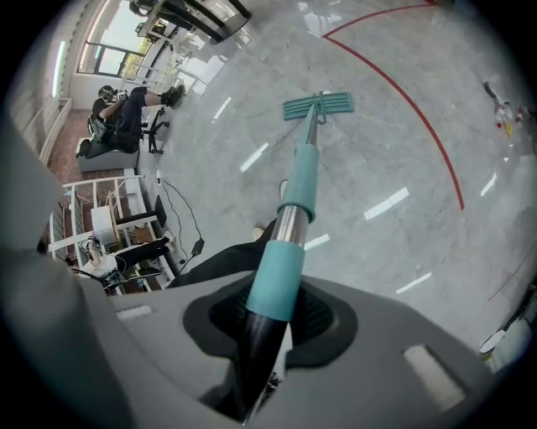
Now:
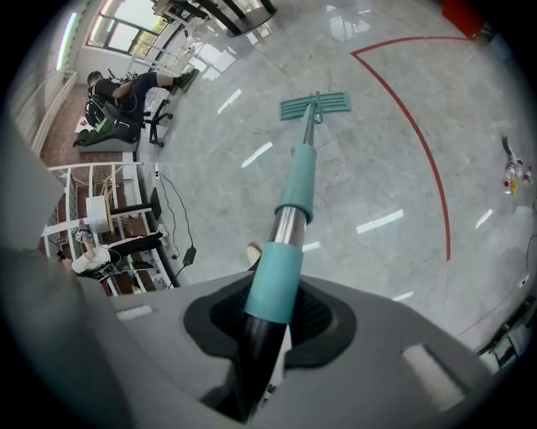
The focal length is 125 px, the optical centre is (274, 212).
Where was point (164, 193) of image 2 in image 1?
[168, 198]
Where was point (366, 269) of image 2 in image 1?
[381, 229]
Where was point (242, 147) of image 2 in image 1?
[238, 133]
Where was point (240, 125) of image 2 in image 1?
[233, 115]
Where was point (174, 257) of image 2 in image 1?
[183, 261]
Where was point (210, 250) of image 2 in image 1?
[217, 246]
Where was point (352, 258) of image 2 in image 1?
[364, 219]
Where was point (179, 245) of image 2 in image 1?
[187, 248]
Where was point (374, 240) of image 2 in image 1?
[383, 195]
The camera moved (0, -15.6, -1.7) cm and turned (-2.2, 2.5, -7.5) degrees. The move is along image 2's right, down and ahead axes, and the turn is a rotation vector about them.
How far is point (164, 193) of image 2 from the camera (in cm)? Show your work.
Match in image 1: (168, 198)
Lens distortion: too large to triangulate
Depth ≈ 117.5 cm
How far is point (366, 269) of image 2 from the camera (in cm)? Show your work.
Match in image 1: (381, 229)
Lens distortion: too large to triangulate
Depth ≈ 48.8 cm
